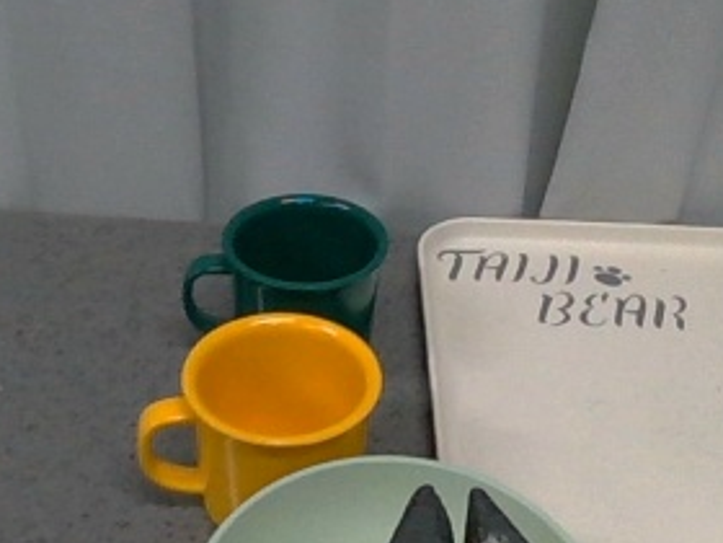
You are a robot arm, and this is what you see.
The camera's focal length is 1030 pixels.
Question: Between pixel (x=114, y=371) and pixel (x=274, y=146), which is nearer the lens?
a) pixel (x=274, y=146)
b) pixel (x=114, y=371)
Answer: b)

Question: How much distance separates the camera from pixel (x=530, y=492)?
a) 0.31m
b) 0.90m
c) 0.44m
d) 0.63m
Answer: c)

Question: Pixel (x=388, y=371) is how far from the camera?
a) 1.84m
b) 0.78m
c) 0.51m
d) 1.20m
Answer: c)

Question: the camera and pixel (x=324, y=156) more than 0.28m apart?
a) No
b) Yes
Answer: b)

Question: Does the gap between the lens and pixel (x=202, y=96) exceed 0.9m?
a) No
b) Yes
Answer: a)

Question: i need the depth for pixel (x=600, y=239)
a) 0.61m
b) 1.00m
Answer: a)

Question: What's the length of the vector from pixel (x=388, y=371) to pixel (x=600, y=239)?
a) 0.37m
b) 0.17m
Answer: b)

